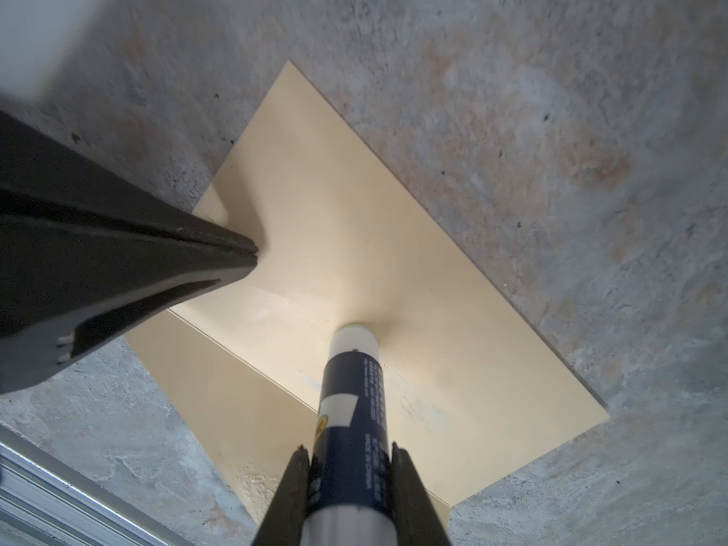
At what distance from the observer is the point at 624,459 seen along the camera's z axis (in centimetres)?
18.6

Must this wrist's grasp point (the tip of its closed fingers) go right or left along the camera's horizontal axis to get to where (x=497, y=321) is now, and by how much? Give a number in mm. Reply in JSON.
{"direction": "right", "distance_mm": 68}

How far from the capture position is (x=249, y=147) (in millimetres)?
116

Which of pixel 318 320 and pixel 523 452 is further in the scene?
pixel 523 452

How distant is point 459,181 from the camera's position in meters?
0.124

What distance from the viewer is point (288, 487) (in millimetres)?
74

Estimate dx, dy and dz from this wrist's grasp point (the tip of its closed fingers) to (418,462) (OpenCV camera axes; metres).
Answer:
(0.038, 0.052, 0.091)

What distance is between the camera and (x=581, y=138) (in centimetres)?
12.0

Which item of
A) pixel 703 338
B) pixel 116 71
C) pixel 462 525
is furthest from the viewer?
pixel 462 525

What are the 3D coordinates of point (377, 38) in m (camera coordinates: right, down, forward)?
(0.004, -0.072, 0.107)

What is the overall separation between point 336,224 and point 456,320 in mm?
71

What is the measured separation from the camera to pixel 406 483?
7.5 centimetres

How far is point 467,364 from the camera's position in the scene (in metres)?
0.156

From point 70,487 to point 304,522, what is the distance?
8.50 inches

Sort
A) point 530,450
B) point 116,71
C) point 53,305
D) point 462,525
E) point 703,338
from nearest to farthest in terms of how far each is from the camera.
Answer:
point 53,305 < point 116,71 < point 703,338 < point 530,450 < point 462,525

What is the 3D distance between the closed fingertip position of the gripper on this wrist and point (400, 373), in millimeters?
71

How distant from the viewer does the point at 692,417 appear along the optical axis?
174 mm

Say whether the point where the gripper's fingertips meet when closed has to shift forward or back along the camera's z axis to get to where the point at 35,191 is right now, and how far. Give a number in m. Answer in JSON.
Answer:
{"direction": "back", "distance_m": 0.026}

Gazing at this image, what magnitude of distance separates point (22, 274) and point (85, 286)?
10 millimetres

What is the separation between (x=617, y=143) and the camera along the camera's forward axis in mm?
121

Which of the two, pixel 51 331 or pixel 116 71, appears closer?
pixel 51 331

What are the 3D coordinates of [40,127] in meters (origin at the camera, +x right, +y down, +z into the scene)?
(-0.118, -0.050, 0.111)

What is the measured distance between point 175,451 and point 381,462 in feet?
0.514

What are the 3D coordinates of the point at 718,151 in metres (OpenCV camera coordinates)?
(0.132, -0.042, 0.124)

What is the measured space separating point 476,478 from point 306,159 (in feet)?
0.654

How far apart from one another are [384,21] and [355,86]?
19mm

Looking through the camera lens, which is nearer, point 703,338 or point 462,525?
point 703,338
